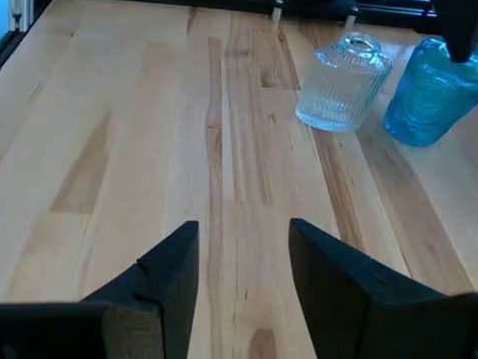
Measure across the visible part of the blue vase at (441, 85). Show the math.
True span ≈ 7.0 cm
Edges: (412, 52), (466, 113)
Span in pixels = √((466 - 412)² + (113 - 52)²) = 81 px
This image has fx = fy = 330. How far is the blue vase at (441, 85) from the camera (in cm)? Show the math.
Distance = focal length × true span / span in pixels = 330 × 7.0 / 81 = 28.5 cm
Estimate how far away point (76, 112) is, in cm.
30.2
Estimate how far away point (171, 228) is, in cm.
23.4
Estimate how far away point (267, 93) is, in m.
0.349
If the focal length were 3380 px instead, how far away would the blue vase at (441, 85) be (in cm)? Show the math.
Distance = focal length × true span / span in pixels = 3380 × 7.0 / 81 = 292.1 cm
